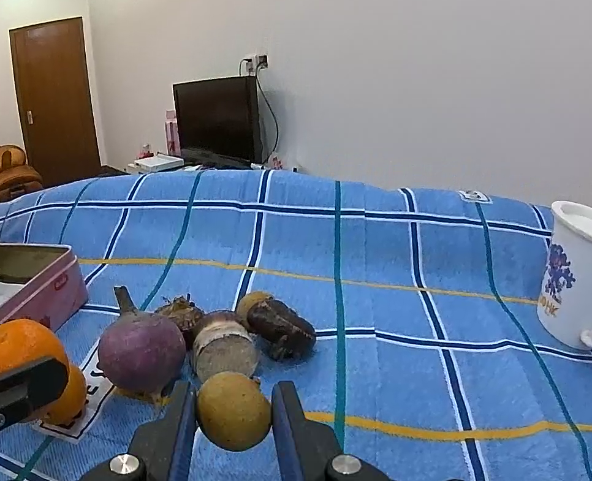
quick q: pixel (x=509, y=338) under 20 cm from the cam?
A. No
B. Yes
A. No
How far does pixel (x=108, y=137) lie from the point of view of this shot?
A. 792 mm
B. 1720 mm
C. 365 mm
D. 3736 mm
D. 3736 mm
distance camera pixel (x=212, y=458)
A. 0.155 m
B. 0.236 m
A. 0.155 m
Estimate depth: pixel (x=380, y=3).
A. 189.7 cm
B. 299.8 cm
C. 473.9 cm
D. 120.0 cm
D. 120.0 cm
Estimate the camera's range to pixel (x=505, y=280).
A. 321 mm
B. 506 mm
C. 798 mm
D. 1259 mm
A. 321 mm
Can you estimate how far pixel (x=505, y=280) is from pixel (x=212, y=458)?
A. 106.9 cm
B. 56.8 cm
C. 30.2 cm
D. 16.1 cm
C. 30.2 cm
